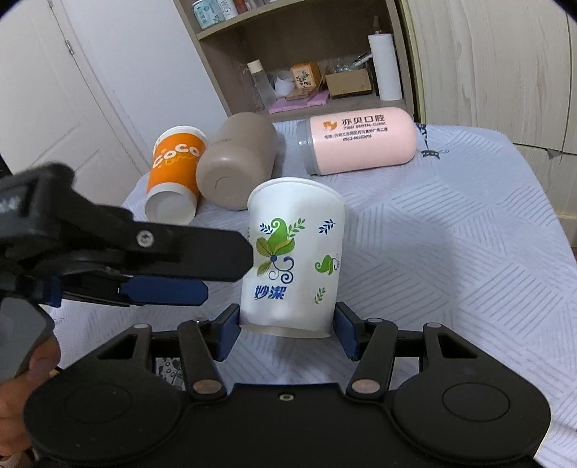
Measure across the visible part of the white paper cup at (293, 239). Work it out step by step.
True size ~ 7.3 cm
Edge pixels: (287, 336), (298, 178)
Apparent size = sqrt((298 - 287)**2 + (336 - 178)**2) = 158 px
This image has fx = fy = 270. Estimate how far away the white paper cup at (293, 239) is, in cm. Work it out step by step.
Depth = focal length * true size / apparent size = 270 * 7.3 / 158 = 12.5 cm
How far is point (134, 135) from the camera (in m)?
1.219
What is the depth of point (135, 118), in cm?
114.8
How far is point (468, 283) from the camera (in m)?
0.146
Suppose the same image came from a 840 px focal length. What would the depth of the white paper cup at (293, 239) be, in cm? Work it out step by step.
Depth = focal length * true size / apparent size = 840 * 7.3 / 158 = 38.8 cm
